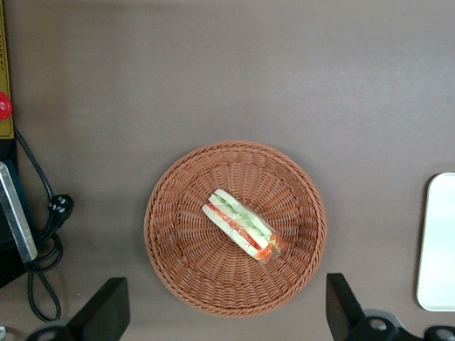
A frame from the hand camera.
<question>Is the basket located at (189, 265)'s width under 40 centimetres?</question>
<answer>yes</answer>
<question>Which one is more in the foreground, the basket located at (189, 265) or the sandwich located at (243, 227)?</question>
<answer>sandwich</answer>
